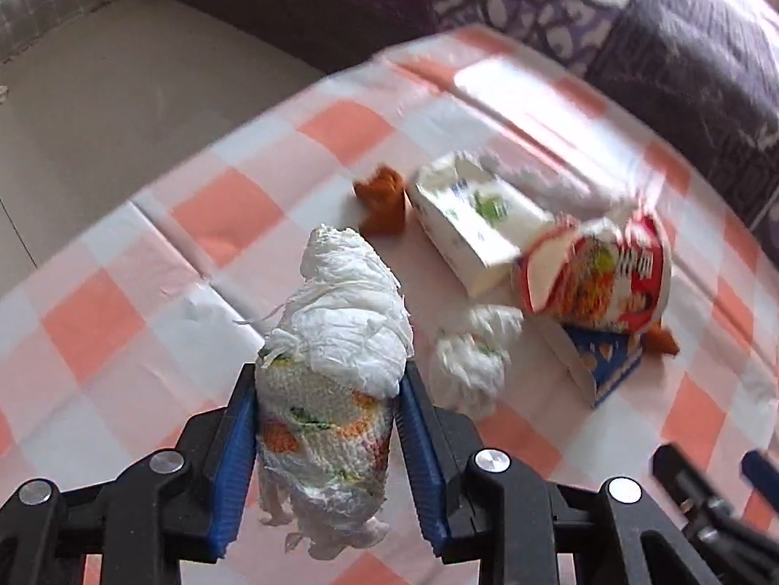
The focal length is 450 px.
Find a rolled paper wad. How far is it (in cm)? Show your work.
Location: (338, 360)
Edge pixels: (256, 383), (390, 402)
Apparent size = √((390 - 256)² + (402 - 383)²) = 135 px
Real size ≈ 3.4 cm
Depth = focal length · real size / apparent size = 450 · 3.4 / 135 = 11.3 cm
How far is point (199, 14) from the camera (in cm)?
88.6
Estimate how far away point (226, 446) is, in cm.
8.2
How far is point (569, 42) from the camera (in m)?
0.40
